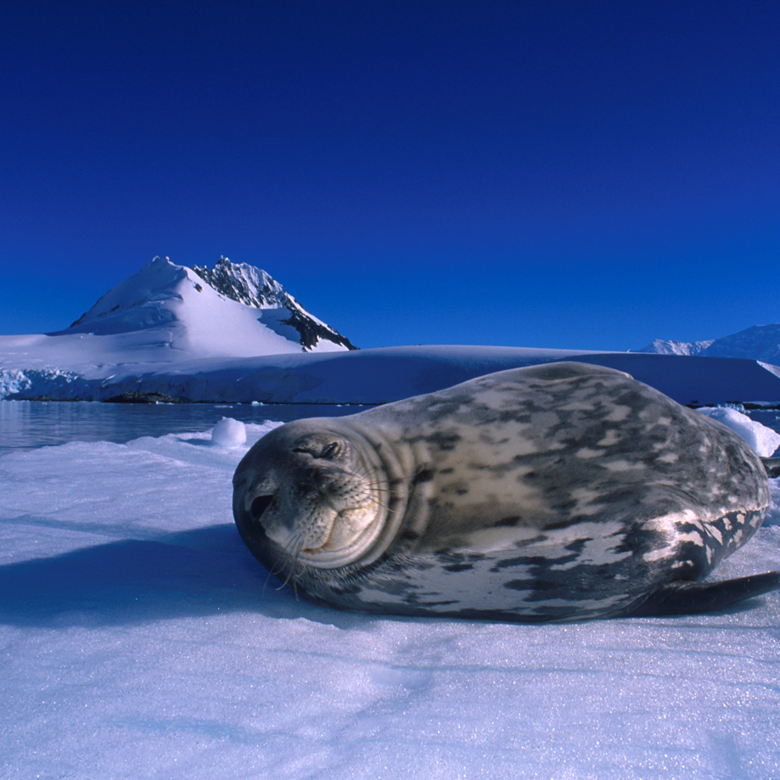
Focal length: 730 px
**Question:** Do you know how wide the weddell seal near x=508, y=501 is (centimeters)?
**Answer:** 79.0 cm

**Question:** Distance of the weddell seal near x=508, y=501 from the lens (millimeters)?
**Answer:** 2313 mm

